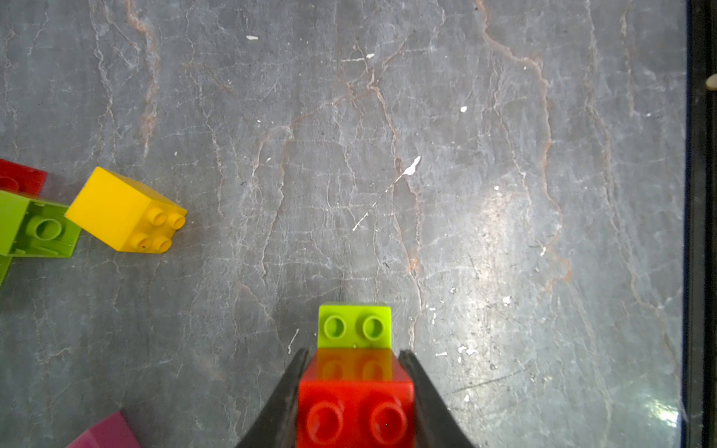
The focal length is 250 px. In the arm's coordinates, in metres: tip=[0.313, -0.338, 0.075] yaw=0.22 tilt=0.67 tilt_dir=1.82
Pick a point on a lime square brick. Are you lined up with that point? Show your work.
Lime square brick: at (354, 325)
Spot straight below the gripper: (356, 367)
Gap right in the image ≈ -0.001 m
Gap up in the image ≈ 0.013 m
Image right, in the arm's axes = (cos(yaw), sin(yaw)) = (cos(0.22), sin(0.22)) = (0.976, 0.218)
Image up, in the arm's axes = (-sin(yaw), cos(yaw)) = (-0.218, 0.976)
Move = gap right × image right + gap up × image up = -0.001 × (0.976, 0.218) + 0.013 × (-0.218, 0.976) = (-0.004, 0.012) m
Goal = tip + move = (0.313, -0.338) + (-0.004, 0.012) = (0.309, -0.326) m
Distance to move = √((-0.004)² + 0.012²) = 0.013 m
Lined up (within 0.02 m)? 0.013 < 0.02, so yes
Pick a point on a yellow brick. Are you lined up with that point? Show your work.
Yellow brick: at (118, 209)
Spot straight below the gripper: (356, 367)
Gap right in the image ≈ -0.136 m
Gap up in the image ≈ 0.067 m
Image right, in the arm's axes = (cos(yaw), sin(yaw)) = (cos(0.22), sin(0.22)) = (0.976, 0.218)
Image up, in the arm's axes = (-sin(yaw), cos(yaw)) = (-0.218, 0.976)
Move = gap right × image right + gap up × image up = -0.136 × (0.976, 0.218) + 0.067 × (-0.218, 0.976) = (-0.147, 0.036) m
Goal = tip + move = (0.313, -0.338) + (-0.147, 0.036) = (0.166, -0.302) m
Distance to move = √((-0.147)² + 0.036²) = 0.151 m
Lined up (within 0.02 m)? 0.151 ≥ 0.02, so no
